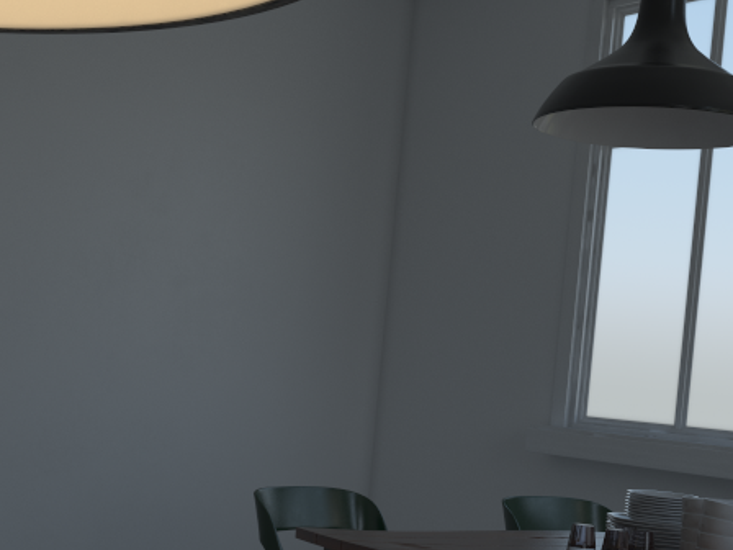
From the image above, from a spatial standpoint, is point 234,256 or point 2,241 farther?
point 234,256

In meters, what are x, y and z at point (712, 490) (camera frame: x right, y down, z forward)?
(1.50, 0.94, 6.47)

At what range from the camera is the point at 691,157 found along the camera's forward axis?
6893mm

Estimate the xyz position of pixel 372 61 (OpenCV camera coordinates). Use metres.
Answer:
(0.02, -1.20, 8.42)

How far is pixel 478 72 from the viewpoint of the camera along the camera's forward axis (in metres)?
8.06

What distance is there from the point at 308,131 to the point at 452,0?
1082 millimetres

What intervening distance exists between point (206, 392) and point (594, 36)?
2.66 m

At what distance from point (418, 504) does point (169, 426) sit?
147 centimetres

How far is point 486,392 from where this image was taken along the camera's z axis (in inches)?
303

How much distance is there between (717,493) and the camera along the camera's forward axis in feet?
21.2

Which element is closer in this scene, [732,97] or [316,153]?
[732,97]

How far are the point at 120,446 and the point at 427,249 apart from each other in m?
2.07

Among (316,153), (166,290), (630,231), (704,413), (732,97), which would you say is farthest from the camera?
(316,153)

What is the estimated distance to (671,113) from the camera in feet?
14.7

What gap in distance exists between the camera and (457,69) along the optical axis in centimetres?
821

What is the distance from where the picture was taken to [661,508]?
426cm

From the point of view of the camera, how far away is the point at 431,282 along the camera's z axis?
8.17 m

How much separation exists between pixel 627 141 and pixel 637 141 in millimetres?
29

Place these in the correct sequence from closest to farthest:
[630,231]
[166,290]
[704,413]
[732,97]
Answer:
[732,97], [704,413], [630,231], [166,290]

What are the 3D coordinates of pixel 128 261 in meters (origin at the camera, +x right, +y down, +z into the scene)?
(-1.23, -0.08, 7.47)

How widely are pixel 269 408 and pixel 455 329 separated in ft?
3.62

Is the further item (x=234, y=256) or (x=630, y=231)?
(x=234, y=256)

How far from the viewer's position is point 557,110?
4.05 metres
